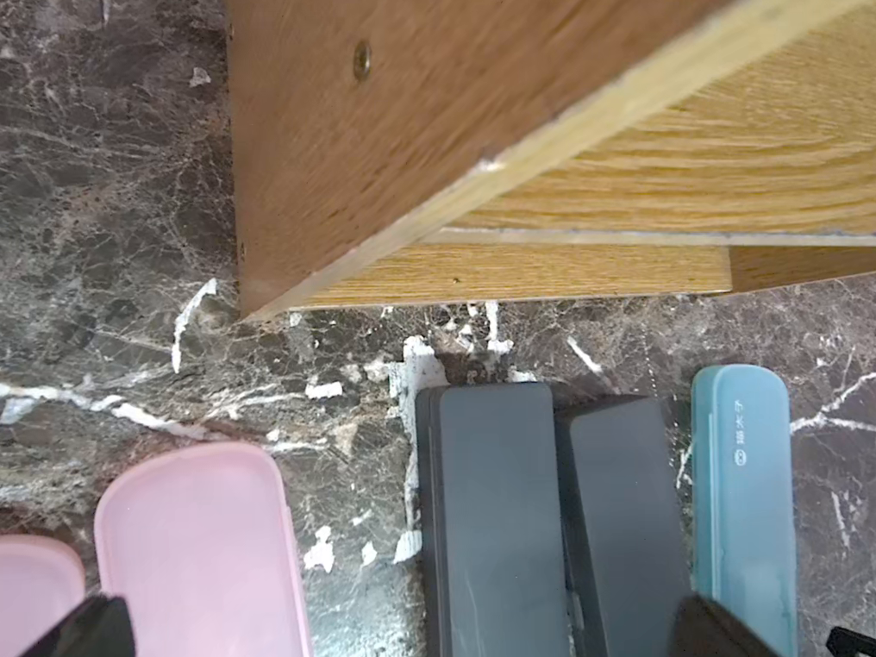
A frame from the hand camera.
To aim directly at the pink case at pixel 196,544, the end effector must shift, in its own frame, down.
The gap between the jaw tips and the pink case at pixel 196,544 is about 16.2 cm.
